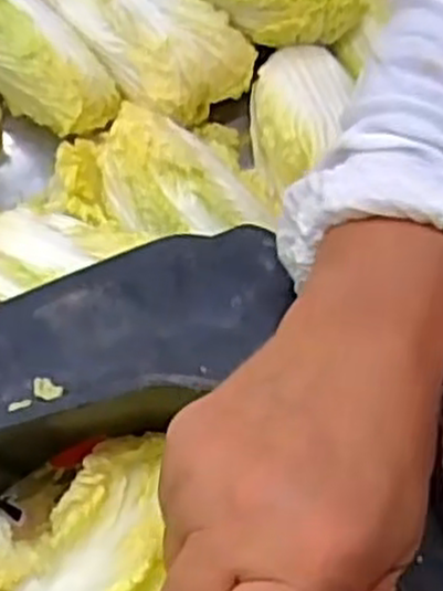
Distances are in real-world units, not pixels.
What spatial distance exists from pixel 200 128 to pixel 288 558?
0.393 metres

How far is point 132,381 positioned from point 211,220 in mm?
144

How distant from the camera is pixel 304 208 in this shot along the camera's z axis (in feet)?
1.083

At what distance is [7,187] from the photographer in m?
0.590

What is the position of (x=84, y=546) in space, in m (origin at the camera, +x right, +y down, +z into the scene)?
(-0.068, 0.125, 0.428)

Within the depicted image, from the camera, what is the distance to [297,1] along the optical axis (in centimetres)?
52.2

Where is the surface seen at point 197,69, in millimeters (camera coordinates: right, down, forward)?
(-15, -138, 545)

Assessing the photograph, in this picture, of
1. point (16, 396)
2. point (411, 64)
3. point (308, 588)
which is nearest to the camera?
point (308, 588)

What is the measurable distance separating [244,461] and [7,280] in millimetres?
292

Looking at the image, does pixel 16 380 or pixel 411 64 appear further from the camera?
pixel 16 380

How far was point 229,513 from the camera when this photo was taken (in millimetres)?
244

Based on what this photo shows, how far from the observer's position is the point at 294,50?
54.3 centimetres

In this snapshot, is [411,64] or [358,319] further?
[411,64]

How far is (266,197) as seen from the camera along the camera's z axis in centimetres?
53.2

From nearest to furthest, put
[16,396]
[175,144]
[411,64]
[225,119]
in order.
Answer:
[411,64]
[16,396]
[175,144]
[225,119]

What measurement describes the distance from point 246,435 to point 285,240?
0.122m

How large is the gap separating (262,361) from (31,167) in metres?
0.360

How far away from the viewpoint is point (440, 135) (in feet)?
1.057

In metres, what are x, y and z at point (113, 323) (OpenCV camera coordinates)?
(-0.048, 0.013, 0.391)

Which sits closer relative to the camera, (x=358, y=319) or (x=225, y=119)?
(x=358, y=319)

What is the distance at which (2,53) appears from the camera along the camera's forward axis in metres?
0.533

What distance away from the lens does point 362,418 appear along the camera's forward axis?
0.259 m
